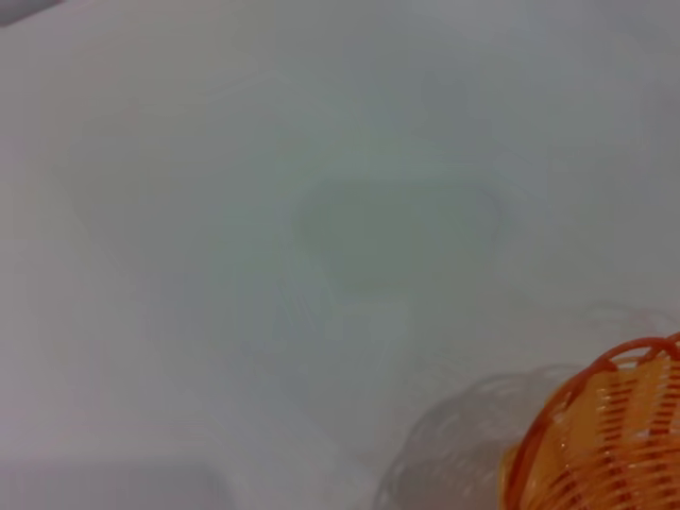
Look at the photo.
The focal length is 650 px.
Query: Who's farther from the camera here, pixel <446, 292> or pixel <619, 133>?
Result: pixel <619, 133>
Query: how far pixel <477, 248> from pixel <77, 442>
I need it in centimeters. Digits only.
Result: 19.0
Query: How far off is pixel <477, 248> from whoever took this picture (centimeters)? Digits only.
Result: 30.7
Query: Using depth, how far is pixel <446, 292> from pixel <286, 170> (centimeters)? Digits only.
Result: 9.5
Query: Give an estimate of the distance between pixel <619, 133> and pixel <39, 304>. I need it in centimeters. Digits only.
Result: 31.9
